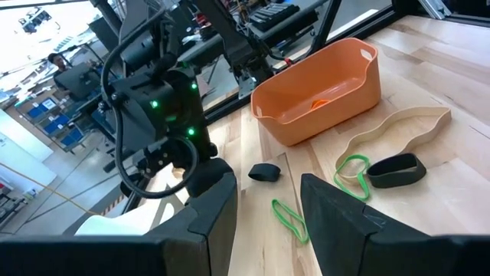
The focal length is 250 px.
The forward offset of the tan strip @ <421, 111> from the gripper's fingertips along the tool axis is 21.6 centimetres.
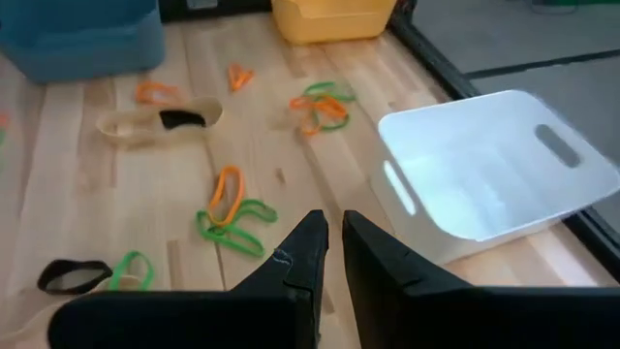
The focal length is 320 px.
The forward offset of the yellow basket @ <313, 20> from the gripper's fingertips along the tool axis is 43.5 centimetres.
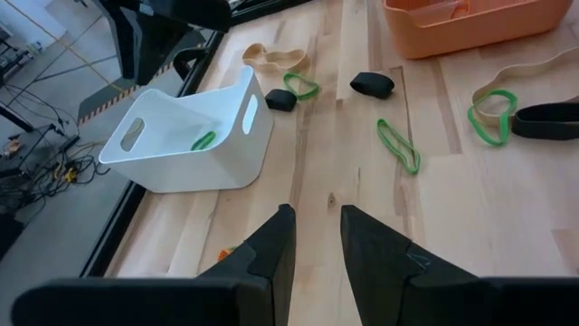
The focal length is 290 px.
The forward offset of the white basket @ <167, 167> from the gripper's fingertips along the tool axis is 21.5 centimetres.
